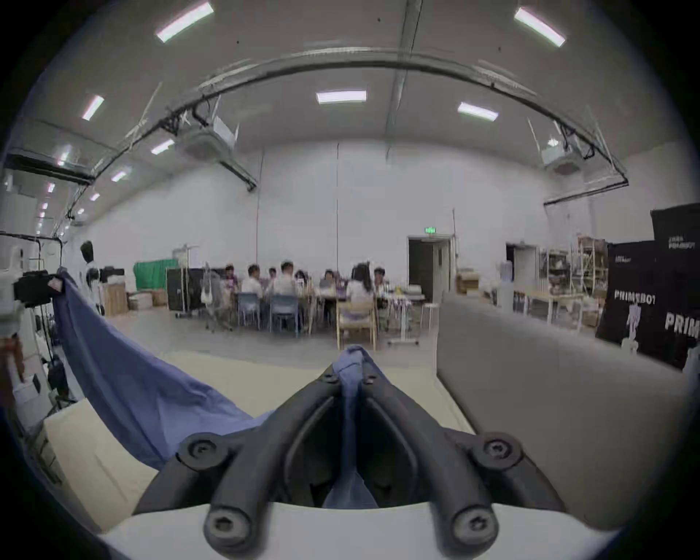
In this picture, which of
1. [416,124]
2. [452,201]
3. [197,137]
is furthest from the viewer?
[452,201]

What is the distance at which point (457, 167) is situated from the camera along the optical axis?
19.011 ft

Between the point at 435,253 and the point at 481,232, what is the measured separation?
1755 millimetres

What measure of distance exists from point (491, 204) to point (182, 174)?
12003mm

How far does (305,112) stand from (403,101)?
8.685ft

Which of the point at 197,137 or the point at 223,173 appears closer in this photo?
the point at 197,137

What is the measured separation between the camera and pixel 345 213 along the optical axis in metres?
6.000

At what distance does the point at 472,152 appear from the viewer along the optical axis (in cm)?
572.5

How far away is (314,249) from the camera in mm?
6079

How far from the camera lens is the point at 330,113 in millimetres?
4546

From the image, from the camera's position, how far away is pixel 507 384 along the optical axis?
0.489 m

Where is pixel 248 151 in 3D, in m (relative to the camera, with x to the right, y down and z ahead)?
(-3.640, -4.623, 5.940)

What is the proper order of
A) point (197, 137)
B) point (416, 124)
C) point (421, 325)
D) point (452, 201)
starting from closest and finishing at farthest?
point (197, 137) → point (421, 325) → point (416, 124) → point (452, 201)

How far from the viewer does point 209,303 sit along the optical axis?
3.303 m

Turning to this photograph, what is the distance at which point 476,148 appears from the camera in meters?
5.650

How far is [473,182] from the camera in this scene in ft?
19.064

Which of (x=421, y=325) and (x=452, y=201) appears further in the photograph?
(x=452, y=201)

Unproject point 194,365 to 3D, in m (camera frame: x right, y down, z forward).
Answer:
(-1.128, 0.619, 1.152)

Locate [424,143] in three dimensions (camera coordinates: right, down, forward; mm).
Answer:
(2533, -4653, 5776)

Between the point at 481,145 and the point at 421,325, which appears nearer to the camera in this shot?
the point at 421,325

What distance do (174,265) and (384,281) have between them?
7.680 meters

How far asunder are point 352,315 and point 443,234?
4604 mm

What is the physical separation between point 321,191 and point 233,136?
3.398m
